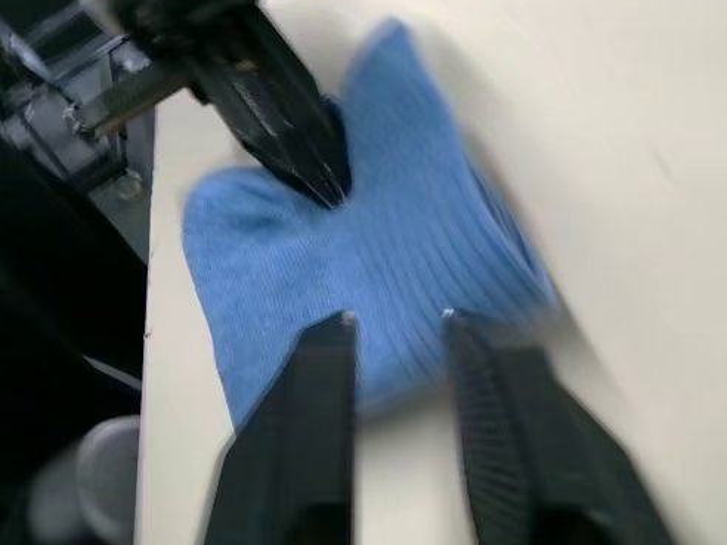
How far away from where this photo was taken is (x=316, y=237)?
17.5 centimetres

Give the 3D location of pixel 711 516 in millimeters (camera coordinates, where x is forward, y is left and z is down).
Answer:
(100, -60, 42)

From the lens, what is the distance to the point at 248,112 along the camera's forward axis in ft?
0.606

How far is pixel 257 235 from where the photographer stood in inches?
7.13

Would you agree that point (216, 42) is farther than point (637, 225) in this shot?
Yes

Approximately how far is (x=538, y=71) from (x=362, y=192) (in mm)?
70

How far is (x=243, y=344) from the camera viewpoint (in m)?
0.161

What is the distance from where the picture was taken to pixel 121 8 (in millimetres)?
183

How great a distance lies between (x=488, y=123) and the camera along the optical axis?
18.3 cm

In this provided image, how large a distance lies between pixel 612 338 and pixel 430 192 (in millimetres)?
57

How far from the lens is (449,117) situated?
0.155m

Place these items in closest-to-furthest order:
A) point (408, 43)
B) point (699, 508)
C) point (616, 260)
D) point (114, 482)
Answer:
point (699, 508) < point (616, 260) < point (408, 43) < point (114, 482)

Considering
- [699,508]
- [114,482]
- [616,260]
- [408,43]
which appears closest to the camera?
[699,508]

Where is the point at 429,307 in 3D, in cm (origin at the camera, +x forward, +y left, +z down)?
(13.5, -1.5, 0.8)

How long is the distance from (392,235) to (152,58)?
4.60 inches

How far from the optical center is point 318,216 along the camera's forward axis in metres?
0.182

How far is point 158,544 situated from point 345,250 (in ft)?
0.304

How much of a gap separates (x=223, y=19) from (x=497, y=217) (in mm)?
117

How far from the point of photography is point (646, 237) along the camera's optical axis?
13.7 centimetres

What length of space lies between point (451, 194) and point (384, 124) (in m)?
0.041

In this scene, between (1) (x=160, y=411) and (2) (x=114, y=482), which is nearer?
(1) (x=160, y=411)

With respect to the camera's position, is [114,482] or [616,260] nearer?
[616,260]

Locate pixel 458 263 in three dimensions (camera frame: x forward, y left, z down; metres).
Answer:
(0.134, -0.022, -0.002)
